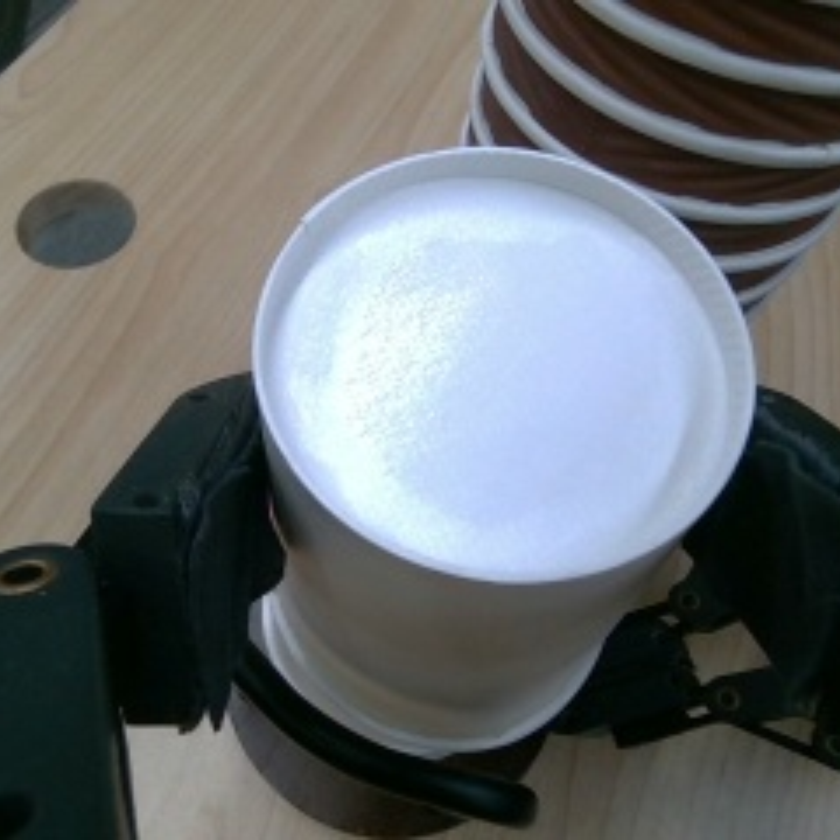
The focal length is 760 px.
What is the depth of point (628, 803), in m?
0.234
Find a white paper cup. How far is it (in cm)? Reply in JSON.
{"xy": [502, 355], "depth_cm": 8.7}
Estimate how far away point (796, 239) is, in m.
0.160
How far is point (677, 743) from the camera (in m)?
0.243
